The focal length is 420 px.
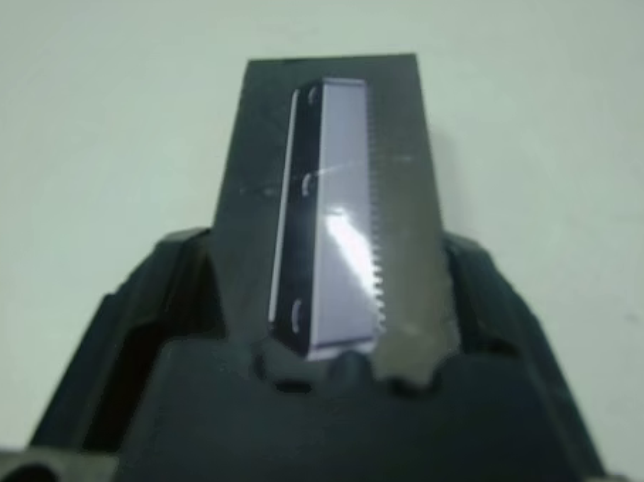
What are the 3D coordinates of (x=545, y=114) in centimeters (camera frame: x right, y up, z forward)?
(8.2, 4.7, 15.9)

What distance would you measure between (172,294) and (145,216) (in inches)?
2.62

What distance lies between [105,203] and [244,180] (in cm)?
6.5

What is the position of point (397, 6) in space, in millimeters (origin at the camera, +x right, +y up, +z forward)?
(33, 102, 191)

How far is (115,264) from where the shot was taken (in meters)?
0.13

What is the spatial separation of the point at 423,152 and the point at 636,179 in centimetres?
9.0

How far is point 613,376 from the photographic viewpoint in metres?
0.11

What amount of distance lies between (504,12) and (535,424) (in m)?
0.19

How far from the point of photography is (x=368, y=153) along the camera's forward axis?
105 millimetres

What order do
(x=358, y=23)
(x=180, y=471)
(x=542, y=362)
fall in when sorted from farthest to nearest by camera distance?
(x=358, y=23), (x=542, y=362), (x=180, y=471)

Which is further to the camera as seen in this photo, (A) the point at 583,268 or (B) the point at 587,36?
(B) the point at 587,36

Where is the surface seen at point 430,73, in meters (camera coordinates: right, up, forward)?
(0.043, 0.066, 0.171)

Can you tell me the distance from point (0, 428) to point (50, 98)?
0.403 feet

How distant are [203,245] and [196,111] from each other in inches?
3.33

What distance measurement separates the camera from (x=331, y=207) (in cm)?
9.7

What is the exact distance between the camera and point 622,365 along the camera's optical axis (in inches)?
4.51

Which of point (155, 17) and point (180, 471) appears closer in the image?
point (180, 471)

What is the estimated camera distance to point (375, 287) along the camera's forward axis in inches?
3.36

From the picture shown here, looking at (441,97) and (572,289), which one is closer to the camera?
(572,289)

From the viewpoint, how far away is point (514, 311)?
0.260ft

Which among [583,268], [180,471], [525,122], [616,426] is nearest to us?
[180,471]

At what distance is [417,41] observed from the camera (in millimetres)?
179

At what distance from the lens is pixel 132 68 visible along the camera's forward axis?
0.17 m
